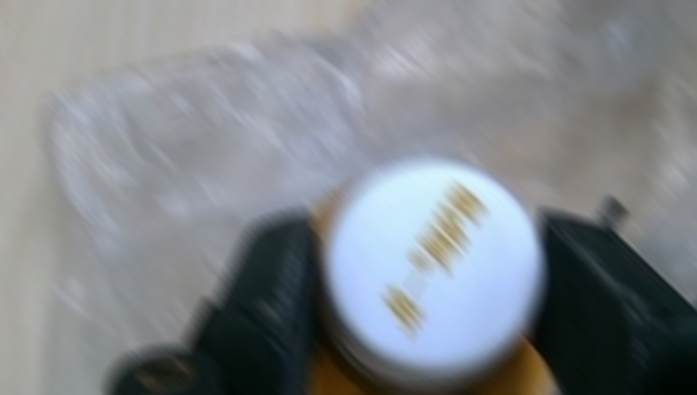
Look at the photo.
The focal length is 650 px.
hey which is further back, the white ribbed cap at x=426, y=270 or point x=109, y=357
point x=109, y=357
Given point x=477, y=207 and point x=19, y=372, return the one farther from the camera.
point x=19, y=372
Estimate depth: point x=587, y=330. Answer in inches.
3.2
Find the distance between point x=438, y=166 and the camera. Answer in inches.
3.0
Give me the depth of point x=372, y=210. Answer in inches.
3.0
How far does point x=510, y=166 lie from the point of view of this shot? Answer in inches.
10.4
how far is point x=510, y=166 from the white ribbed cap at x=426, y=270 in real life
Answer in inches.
7.9
